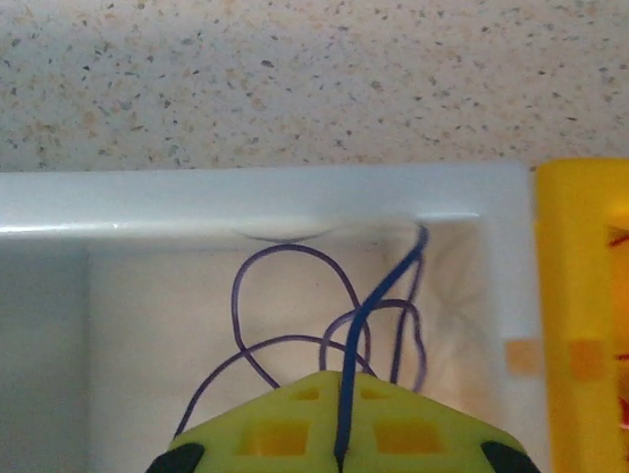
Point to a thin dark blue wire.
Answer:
[379,289]

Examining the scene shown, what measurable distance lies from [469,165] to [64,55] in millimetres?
146

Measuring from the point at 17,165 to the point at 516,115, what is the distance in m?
0.175

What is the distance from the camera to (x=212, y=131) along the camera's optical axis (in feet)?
0.508

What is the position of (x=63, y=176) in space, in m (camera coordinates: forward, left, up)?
(0.075, 0.042, 0.010)

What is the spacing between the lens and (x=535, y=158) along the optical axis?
0.522ft

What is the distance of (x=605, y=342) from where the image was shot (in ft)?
0.241

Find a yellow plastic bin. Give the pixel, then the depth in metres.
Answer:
(565, 292), 0.073 metres

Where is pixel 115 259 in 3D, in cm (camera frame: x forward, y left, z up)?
(14.6, 6.4, -0.7)

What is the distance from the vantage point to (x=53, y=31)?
0.155 metres

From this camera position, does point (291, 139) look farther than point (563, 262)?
Yes

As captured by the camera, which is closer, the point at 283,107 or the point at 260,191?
the point at 260,191

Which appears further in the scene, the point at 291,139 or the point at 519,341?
the point at 291,139

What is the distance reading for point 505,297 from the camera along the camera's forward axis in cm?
7.5

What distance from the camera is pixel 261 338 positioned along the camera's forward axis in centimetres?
14.8

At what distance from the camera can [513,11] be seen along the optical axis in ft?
0.534

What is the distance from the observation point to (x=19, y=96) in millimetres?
153

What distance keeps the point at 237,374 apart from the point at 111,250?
57 millimetres

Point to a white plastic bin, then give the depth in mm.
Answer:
(253, 207), 75 mm

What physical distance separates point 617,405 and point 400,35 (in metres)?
0.136
